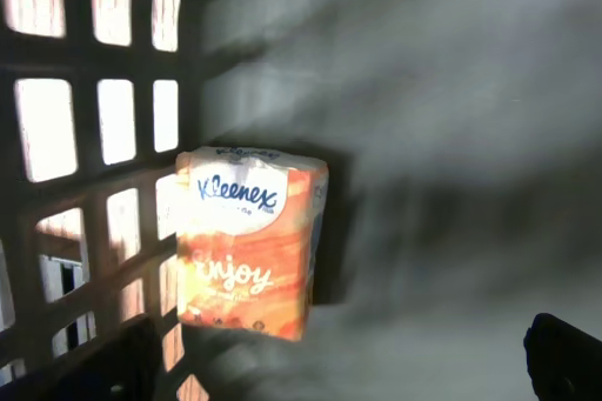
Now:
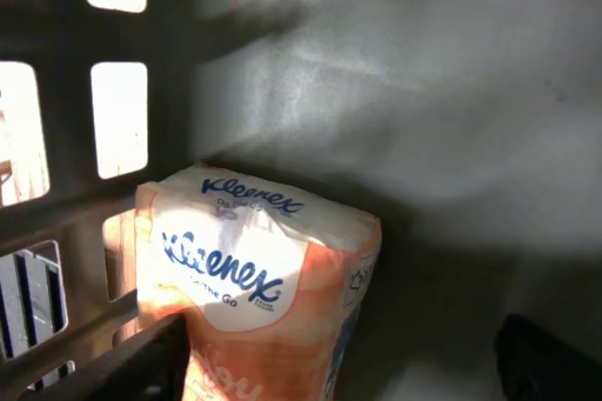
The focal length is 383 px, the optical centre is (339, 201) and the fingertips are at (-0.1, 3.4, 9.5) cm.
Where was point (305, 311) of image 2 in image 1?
[292, 209]
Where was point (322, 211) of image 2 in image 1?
[291, 158]
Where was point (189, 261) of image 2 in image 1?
[218, 193]
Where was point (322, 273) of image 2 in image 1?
[299, 184]
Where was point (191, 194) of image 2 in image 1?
[212, 155]
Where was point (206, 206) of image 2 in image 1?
[223, 160]
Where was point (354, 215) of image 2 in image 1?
[310, 159]
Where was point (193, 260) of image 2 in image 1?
[220, 192]
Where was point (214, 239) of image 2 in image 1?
[232, 176]
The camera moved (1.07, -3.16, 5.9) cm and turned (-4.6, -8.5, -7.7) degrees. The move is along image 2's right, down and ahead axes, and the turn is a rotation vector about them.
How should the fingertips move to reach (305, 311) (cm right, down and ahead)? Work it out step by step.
In image 1: (292, 209)
Lens distortion: small
With the camera's turn undone = (292, 209) rotated by (4.6, 8.5, 7.7) degrees = (350, 176)
Parallax in y = 176 - 311 = -135 px
Pixels from centre = 176 - 201 = -25 px
Depth = (focal length * move down - pixels from centre * move ahead) / parallax = (383 * (-3.16) - (-25) * 5.9) / (-135) = (-1210.28 - (-147.5)) / (-135) = -1062.78 / (-135) = 7.9 cm
Right of the camera = (x - centre x) * depth / focal length = (305 - 339) * 7.9 / 383 = -0.7 cm
Down from the camera = (y - centre y) * depth / focal length = (311 - 201) * 7.9 / 383 = 2.3 cm
From the fingertips = (right, down, depth) - fingertips = (-0.7, 2.3, 7.9) - (-0.1, 3.4, 9.5) = (-0.6, -1.1, -1.6) cm
Between the fingers? maybe
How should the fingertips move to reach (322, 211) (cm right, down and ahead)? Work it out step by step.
In image 1: (291, 158)
Lens distortion: small
With the camera's turn undone = (291, 158) rotated by (4.6, 8.5, 7.7) degrees = (356, 125)
Parallax in y = 125 - 211 = -86 px
Pixels from centre = 125 - 201 = -76 px
Depth = (focal length * move down - pixels from centre * move ahead) / parallax = (383 * (-3.16) - (-76) * 5.9) / (-86) = (-1210.28 - (-448.4)) / (-86) = -761.88 / (-86) = 8.9 cm
Right of the camera = (x - centre x) * depth / focal length = (322 - 339) * 8.9 / 383 = -0.4 cm
Down from the camera = (y - centre y) * depth / focal length = (211 - 201) * 8.9 / 383 = 0.2 cm
From the fingertips = (right, down, depth) - fingertips = (-0.4, 0.2, 8.9) - (-0.1, 3.4, 9.5) = (-0.3, -3.2, -0.6) cm
Between the fingers? no
